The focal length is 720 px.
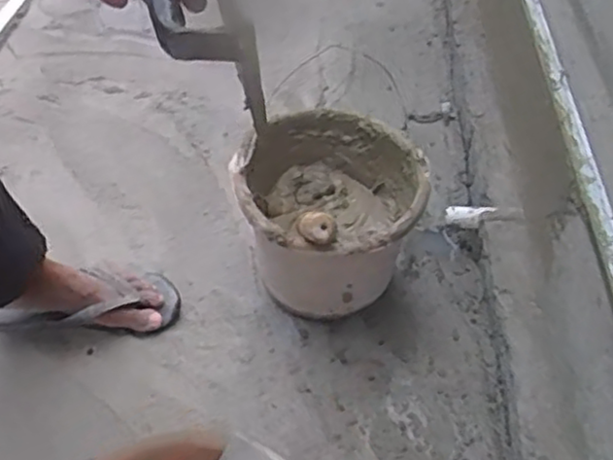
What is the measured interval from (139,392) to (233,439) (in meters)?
0.417

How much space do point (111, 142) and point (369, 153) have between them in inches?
19.76

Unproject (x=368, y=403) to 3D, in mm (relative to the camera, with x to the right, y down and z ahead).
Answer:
(75, 208, 878)

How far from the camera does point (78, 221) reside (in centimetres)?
112.0

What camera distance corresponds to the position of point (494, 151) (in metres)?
1.117

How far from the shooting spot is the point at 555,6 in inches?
42.73

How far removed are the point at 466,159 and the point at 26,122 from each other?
2.565 ft

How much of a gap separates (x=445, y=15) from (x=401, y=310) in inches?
29.37

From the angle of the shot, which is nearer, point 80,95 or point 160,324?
point 160,324

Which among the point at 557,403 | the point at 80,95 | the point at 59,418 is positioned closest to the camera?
the point at 557,403

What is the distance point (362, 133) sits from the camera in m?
1.006

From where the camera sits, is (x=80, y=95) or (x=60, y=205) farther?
(x=80, y=95)

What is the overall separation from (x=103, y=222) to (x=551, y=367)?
2.223 feet

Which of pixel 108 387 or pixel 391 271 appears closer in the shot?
pixel 108 387

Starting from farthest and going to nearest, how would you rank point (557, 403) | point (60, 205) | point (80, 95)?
point (80, 95), point (60, 205), point (557, 403)

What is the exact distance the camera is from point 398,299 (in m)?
1.003

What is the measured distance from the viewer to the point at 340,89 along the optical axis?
136.2 cm

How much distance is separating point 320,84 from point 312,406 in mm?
678

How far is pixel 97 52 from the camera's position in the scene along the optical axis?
1.479 m

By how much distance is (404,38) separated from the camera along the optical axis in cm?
146.8

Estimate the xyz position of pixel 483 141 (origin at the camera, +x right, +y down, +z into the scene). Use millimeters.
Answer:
(282, -141, 1138)

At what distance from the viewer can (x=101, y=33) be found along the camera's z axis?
1.517 m

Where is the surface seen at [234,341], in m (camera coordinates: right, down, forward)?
(-0.094, 0.146, 0.954)
